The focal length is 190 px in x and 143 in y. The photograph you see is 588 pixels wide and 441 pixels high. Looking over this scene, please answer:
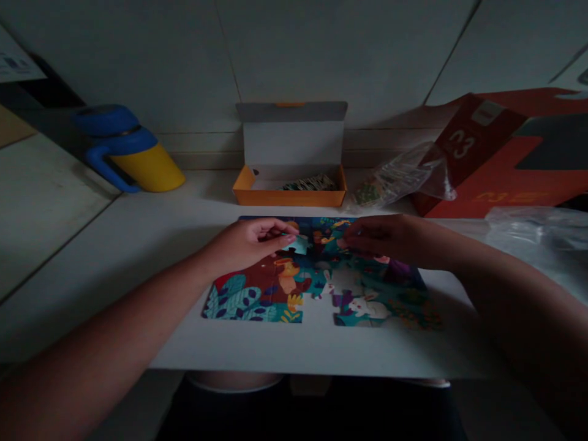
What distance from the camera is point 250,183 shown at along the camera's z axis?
462 mm

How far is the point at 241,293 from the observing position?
0.914 ft

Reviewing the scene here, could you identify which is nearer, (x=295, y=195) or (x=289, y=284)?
(x=289, y=284)

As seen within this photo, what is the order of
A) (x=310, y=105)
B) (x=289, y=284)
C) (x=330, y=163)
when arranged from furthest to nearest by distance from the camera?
(x=330, y=163) > (x=310, y=105) > (x=289, y=284)

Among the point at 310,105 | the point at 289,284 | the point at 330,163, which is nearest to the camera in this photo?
the point at 289,284

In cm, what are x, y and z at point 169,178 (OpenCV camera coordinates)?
(-29.5, -13.2, 44.1)

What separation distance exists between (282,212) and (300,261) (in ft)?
0.460

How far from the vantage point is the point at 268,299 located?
0.271 metres

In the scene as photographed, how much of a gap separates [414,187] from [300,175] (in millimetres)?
245

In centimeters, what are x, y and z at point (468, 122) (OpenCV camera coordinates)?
(24.3, -18.1, 26.3)

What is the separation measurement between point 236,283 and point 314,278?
0.390 feet

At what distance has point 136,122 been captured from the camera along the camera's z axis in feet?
1.126

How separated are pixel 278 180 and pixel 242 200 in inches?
4.53

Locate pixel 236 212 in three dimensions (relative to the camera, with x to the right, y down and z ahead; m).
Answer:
(-0.122, -0.022, 0.398)

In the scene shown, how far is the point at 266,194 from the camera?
1.285 ft

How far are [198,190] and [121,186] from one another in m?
0.147

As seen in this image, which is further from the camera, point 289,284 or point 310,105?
point 310,105

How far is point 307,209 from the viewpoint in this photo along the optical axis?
1.295 feet

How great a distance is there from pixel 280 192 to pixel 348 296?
10.61 inches

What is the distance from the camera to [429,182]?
11.88 inches

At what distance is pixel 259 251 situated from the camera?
256 millimetres

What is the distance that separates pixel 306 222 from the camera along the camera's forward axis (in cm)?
37.2
